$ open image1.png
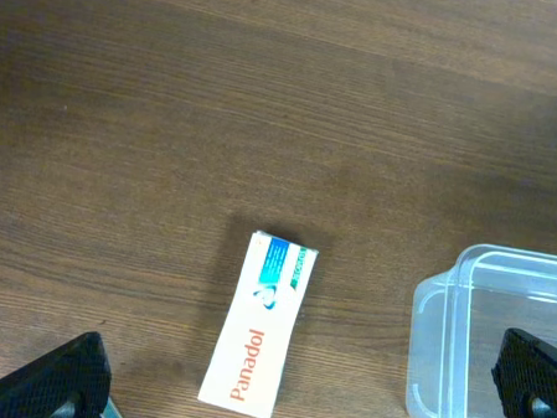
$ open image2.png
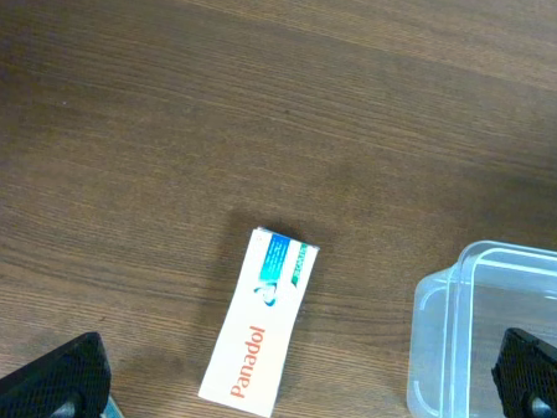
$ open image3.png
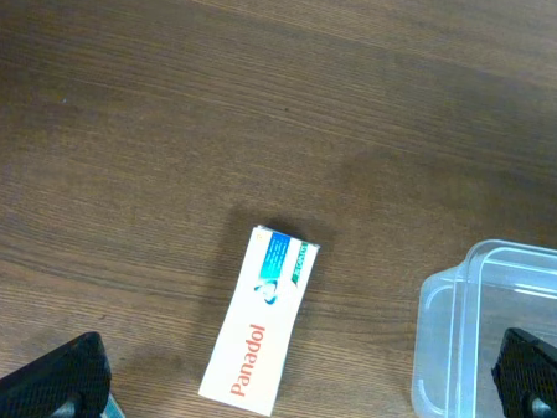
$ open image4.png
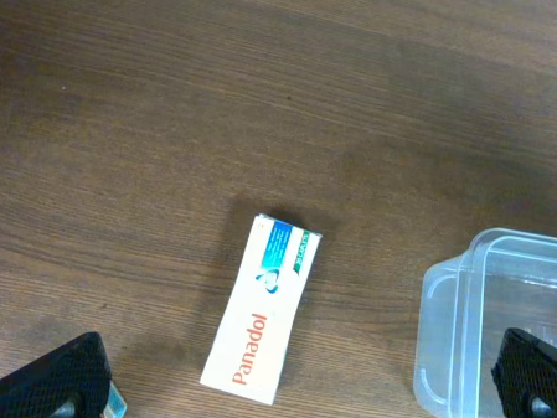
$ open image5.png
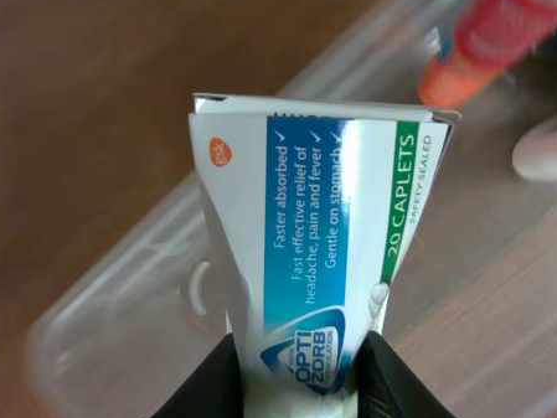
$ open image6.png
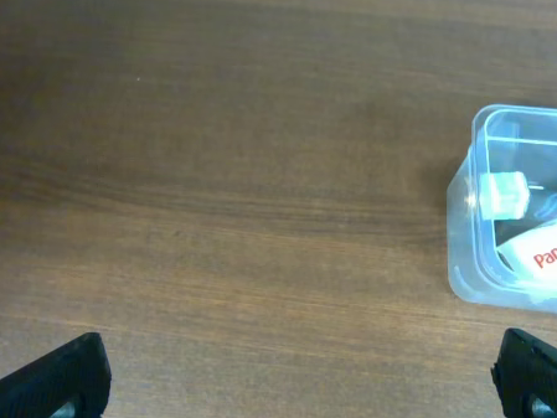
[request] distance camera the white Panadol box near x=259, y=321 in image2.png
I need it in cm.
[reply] 28.2 centimeters from the camera.
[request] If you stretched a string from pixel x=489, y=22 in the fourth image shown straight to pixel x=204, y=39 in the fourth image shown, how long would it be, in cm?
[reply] Just about 28.8 centimeters.
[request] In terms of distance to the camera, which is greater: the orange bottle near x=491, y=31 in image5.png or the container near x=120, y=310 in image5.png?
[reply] The container is further away.
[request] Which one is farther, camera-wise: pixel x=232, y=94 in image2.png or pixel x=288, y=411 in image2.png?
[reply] pixel x=232, y=94 in image2.png
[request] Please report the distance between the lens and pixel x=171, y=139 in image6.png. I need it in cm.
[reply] About 39.9 centimeters.
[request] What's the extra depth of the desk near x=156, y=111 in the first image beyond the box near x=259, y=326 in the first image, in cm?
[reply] The desk near x=156, y=111 in the first image sits 7.6 centimeters further back.
